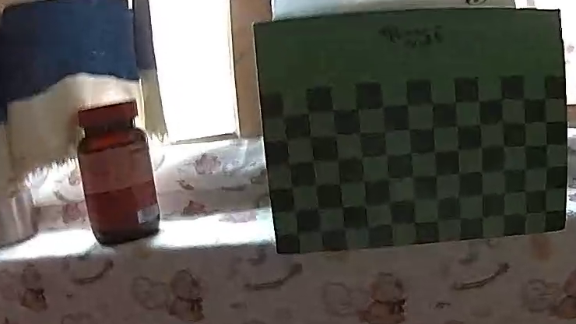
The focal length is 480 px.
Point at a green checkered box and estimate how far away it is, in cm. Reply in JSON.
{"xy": [409, 128], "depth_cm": 25.4}
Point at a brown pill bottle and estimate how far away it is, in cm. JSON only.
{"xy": [115, 163], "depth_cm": 31.1}
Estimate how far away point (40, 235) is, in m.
0.367
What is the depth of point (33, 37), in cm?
24.1
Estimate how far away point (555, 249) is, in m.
0.299
